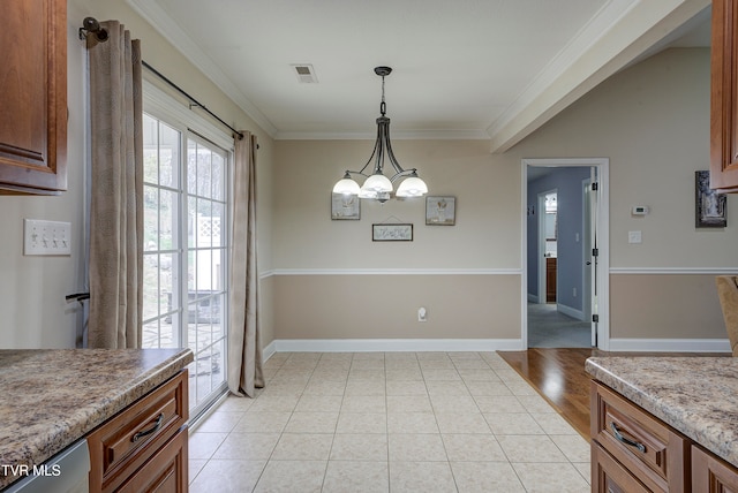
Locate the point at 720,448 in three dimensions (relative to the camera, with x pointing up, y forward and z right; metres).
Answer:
(-0.37, 0.73, 0.65)

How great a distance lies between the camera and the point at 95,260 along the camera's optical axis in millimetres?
1511

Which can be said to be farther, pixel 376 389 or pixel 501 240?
pixel 501 240

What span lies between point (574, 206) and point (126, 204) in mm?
6475

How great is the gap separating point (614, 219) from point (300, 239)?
3499mm

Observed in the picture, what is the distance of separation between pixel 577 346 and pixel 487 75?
132 inches

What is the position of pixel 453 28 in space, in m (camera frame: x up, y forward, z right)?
(1.28, 2.31, 0.50)

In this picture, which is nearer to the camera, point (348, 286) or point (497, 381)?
point (497, 381)

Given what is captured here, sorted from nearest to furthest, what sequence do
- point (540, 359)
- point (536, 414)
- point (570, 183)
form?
point (536, 414)
point (540, 359)
point (570, 183)

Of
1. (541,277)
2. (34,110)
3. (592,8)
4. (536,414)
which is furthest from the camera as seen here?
(541,277)

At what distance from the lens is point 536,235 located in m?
7.94

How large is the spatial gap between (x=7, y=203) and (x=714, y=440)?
76.6 inches

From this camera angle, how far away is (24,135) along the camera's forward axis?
1.00 metres

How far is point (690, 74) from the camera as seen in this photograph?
13.9ft

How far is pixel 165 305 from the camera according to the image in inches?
91.5

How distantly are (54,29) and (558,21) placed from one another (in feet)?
7.74

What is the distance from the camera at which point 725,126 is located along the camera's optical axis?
1035 mm

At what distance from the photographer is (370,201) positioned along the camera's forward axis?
446 centimetres

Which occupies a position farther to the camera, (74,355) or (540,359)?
(540,359)

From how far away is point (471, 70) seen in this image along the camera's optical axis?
9.58ft

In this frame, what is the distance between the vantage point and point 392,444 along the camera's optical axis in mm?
2436

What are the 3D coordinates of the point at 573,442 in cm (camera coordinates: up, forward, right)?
(-122, 244, 127)

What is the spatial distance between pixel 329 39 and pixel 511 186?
2.82 m
